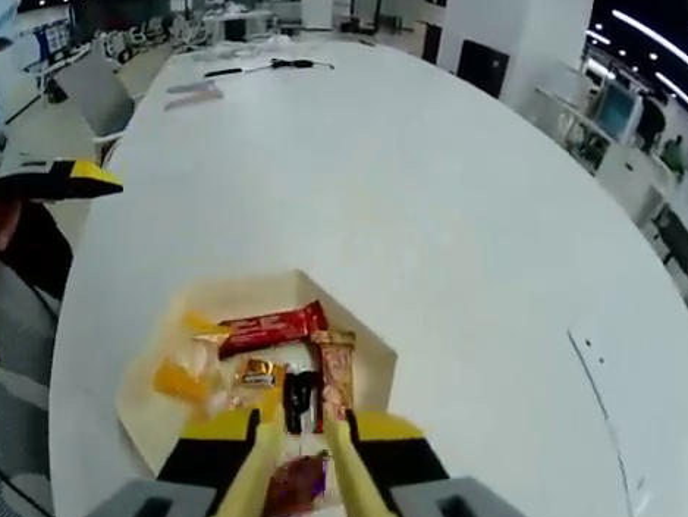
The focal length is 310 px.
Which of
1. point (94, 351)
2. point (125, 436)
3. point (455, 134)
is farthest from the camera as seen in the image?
point (455, 134)

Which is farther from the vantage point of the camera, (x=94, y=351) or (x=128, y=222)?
(x=128, y=222)

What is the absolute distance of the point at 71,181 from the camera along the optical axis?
6.39 inches

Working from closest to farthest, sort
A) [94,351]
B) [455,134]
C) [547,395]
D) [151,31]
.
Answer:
[94,351]
[547,395]
[455,134]
[151,31]

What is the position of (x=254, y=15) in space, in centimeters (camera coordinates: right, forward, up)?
(-123.2, 357.0, 385.2)

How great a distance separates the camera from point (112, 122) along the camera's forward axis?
36.79 inches

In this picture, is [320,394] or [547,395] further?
[547,395]

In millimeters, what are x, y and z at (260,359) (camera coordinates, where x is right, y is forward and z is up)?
(-67, 236, -82)

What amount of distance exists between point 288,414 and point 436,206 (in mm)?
330

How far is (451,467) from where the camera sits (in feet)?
0.65

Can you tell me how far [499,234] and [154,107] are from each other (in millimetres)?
779

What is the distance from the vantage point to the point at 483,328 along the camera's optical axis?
291 millimetres

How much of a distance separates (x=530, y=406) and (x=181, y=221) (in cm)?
43.9

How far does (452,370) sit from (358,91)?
704 millimetres

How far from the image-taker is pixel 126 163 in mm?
416

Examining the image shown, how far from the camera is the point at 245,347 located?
0.760 ft

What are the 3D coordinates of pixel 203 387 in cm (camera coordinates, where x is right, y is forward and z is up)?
(-10.5, 20.0, -9.7)

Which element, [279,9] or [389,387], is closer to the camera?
[389,387]

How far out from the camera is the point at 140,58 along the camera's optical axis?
406.6 centimetres

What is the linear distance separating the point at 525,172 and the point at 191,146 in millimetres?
653

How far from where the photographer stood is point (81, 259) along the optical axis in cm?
27.6

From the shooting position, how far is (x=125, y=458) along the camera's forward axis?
0.16m

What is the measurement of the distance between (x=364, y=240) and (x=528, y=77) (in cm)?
273.7
